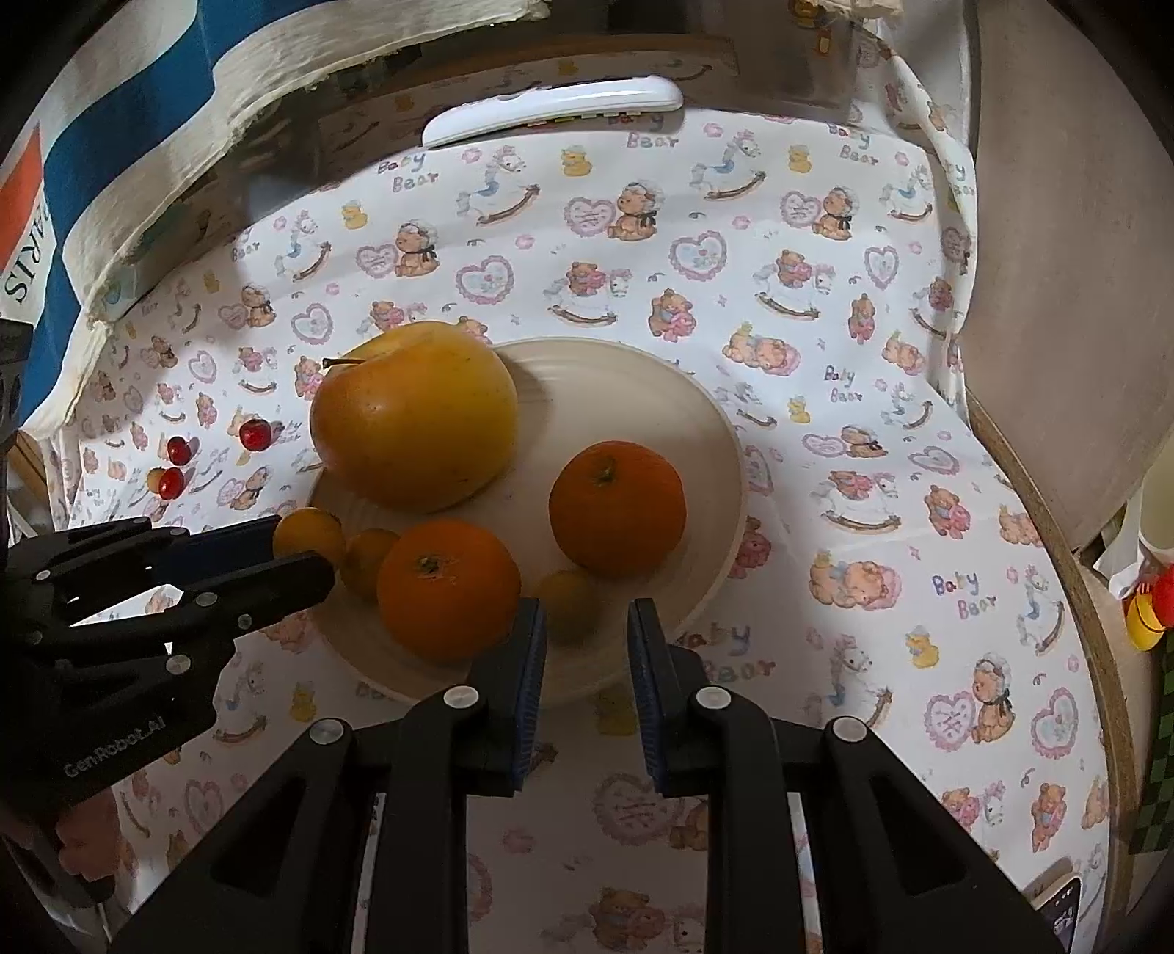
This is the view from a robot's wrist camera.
<question>Would you say the small orange at <617, 501> is wider than 3.8 centimetres?</question>
<answer>Yes</answer>
<question>Need the closer of the plate at <585, 392> and the small orange at <617, 501> to the camera. Reply in plain English.</question>
<answer>The small orange is nearer the lens.</answer>
<question>The large yellow-orange fruit at <417, 425> is how far from the camera (centimeters)? Reply in plain English.</question>
<answer>The depth is 15.2 centimetres.</answer>
